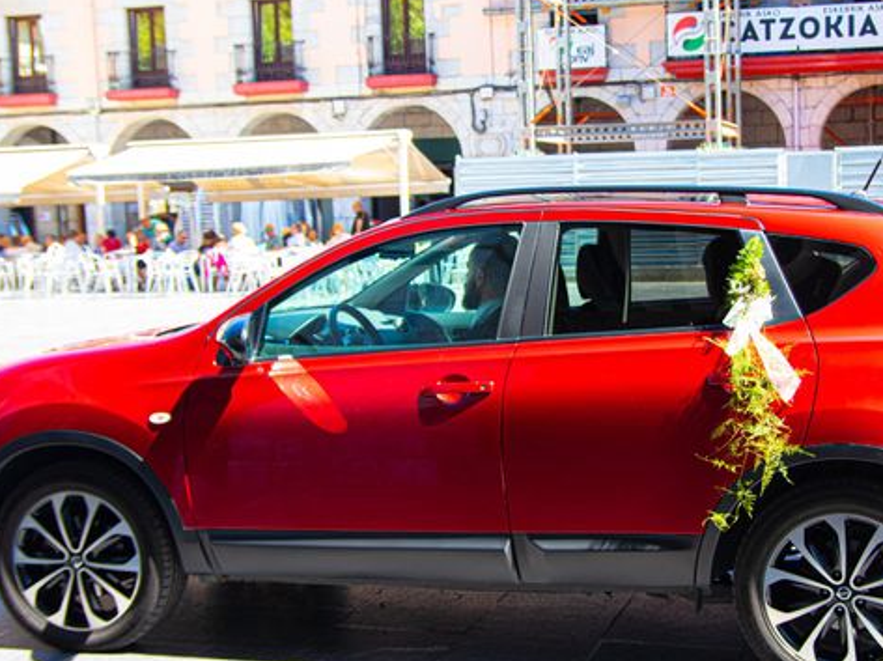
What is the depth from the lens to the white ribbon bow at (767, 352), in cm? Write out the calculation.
Edges: (748, 300), (785, 404)
Actual size parallel to the image plane: about 34.1 cm
Size in the image = sqrt((785 - 748)^2 + (404 - 300)^2) = 110 px
Focal length: about 1270 px
Depth = focal length * actual size / size in the image = 1270 * 34.1 / 110 = 393.7 cm
